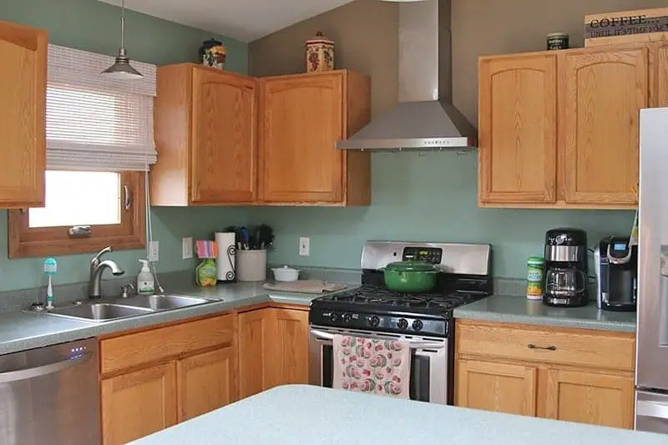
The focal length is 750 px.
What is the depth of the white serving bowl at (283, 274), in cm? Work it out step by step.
Edge pixels: (272, 272), (299, 272)
Physical size ≈ 16.3 cm
Size in pixels = 299 - 272 = 27 px
Depth = focal length · physical size / size in pixels = 750 · 16.3 / 27 = 452.8 cm
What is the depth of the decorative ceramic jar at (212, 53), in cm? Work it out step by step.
Edge pixels: (212, 38), (212, 67)
Physical size ≈ 16.3 cm
Size in pixels = 67 - 38 = 29 px
Depth = focal length · physical size / size in pixels = 750 · 16.3 / 29 = 421.6 cm
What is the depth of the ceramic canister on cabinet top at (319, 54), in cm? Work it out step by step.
Edge pixels: (319, 30), (319, 72)
Physical size ≈ 23.7 cm
Size in pixels = 72 - 30 = 42 px
Depth = focal length · physical size / size in pixels = 750 · 23.7 / 42 = 423.2 cm
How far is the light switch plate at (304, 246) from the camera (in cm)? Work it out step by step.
Edge pixels: (304, 236), (303, 256)
Physical size ≈ 11.9 cm
Size in pixels = √((304 - 303)² + (256 - 236)²) = 20 px
Depth = focal length · physical size / size in pixels = 750 · 11.9 / 20 = 446.2 cm
